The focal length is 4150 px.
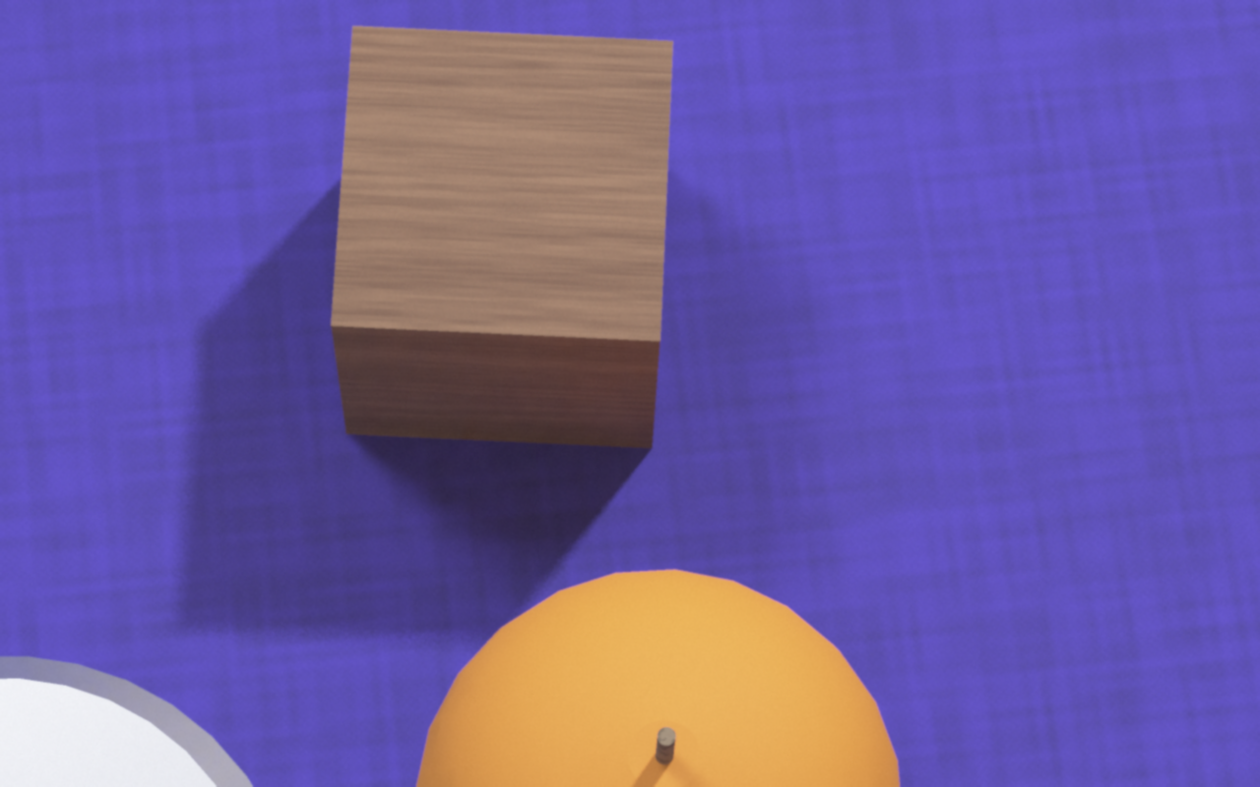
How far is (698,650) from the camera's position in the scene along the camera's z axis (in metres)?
0.56

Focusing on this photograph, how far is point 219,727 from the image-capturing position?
61.9cm

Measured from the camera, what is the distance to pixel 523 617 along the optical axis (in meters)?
0.58

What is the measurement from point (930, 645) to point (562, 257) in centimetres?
8.5

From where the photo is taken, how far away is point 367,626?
62.5cm

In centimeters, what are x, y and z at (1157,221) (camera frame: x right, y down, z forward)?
(8.3, -2.7, 65.0)

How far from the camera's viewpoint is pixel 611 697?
558 mm

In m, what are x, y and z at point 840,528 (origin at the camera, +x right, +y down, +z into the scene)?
(0.032, 0.021, 0.632)

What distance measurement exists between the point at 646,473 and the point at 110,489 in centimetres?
8.2

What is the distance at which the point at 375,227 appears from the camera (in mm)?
596

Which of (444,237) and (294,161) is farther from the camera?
(294,161)

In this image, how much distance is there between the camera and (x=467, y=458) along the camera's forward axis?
0.63 m

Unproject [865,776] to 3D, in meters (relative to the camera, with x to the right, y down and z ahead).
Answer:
(0.032, 0.052, 0.566)

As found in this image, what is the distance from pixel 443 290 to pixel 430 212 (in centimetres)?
1.2

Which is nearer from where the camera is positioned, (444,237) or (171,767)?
(171,767)

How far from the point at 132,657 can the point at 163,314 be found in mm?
55

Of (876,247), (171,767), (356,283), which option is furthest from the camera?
(876,247)

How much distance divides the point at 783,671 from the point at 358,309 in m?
0.08

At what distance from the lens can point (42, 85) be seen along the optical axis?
65.4 cm

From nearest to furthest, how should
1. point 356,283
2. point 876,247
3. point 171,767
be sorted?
point 171,767
point 356,283
point 876,247

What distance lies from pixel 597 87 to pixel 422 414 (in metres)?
0.06

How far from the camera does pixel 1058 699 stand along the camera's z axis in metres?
0.62

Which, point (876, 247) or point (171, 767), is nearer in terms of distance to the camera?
point (171, 767)
